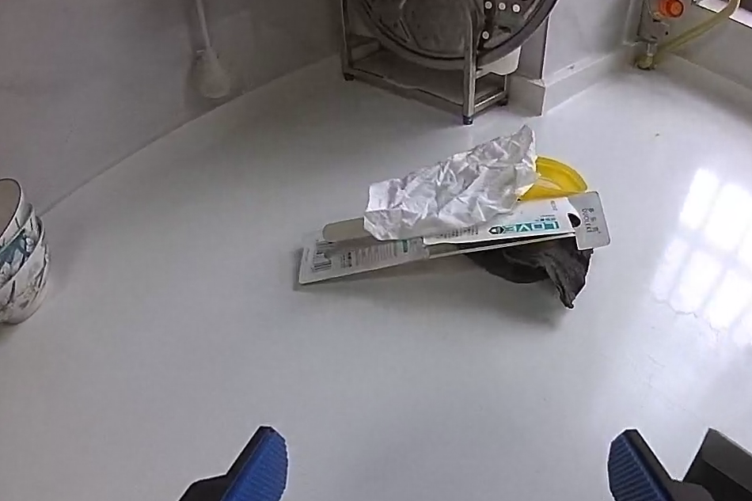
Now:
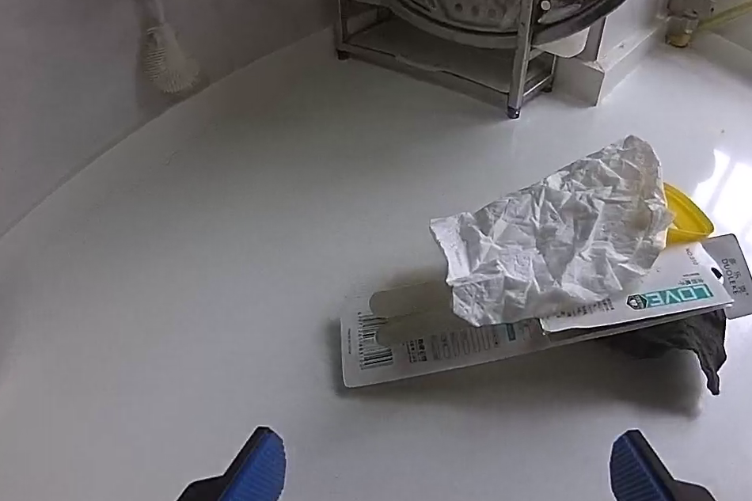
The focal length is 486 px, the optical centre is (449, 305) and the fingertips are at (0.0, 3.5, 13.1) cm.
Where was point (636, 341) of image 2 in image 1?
[506, 266]
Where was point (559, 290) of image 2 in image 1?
[437, 218]
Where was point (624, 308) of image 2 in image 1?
[486, 233]
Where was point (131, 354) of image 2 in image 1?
[162, 266]
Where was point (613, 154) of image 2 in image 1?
[506, 138]
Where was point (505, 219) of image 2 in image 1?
[418, 180]
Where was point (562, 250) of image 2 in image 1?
[449, 197]
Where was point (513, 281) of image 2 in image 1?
[407, 213]
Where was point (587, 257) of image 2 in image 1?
[464, 201]
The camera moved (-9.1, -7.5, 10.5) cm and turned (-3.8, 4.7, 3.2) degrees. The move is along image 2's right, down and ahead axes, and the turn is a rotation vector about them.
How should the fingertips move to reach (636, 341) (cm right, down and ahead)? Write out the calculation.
Match in image 1: (506, 266)
Lens distortion: small
Corrected for the turn = (506, 266) rotated by (3.8, -4.7, -3.2) degrees = (463, 232)
Parallax in x = 463 - 636 = -173 px
Pixels from centre = 463 - 449 = 14 px
Depth = (focal length * move right - pixels from centre * move ahead) / parallax = (486 * (-9.1) - 14 * 10.5) / (-173) = (-4422.6 - 147) / (-173) = -4569.6 / (-173) = 26.4 cm
Right of the camera ≈ 10.7 cm
Down from the camera ≈ 2.1 cm
From the fingertips = (right, down, depth) - fingertips = (10.7, 2.1, 26.4) - (0.0, 3.5, 13.1) = (10.7, -1.4, 13.3) cm
Between the fingers? no
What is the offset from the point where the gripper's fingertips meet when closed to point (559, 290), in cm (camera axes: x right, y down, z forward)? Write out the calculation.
Match in image 1: (437, 218)
Lens distortion: small
Corrected for the turn = (437, 218) rotated by (3.8, -4.7, -3.2) degrees = (391, 186)
Parallax in x = 391 - 559 = -168 px
Pixels from centre = 391 - 449 = -58 px
Depth = (focal length * move right - pixels from centre * move ahead) / parallax = (486 * (-9.1) - (-58) * 10.5) / (-168) = (-4422.6 - (-609)) / (-168) = -3813.6 / (-168) = 22.7 cm
Right of the camera = (x - centre x) * depth / focal length = (559 - 449) * 22.7 / 486 = 5.1 cm
Down from the camera = (y - centre y) * depth / focal length = (290 - 305) * 22.7 / 486 = -0.7 cm
From the fingertips = (right, down, depth) - fingertips = (5.1, -0.7, 22.7) - (0.0, 3.5, 13.1) = (5.1, -4.2, 9.6) cm
Between the fingers? no
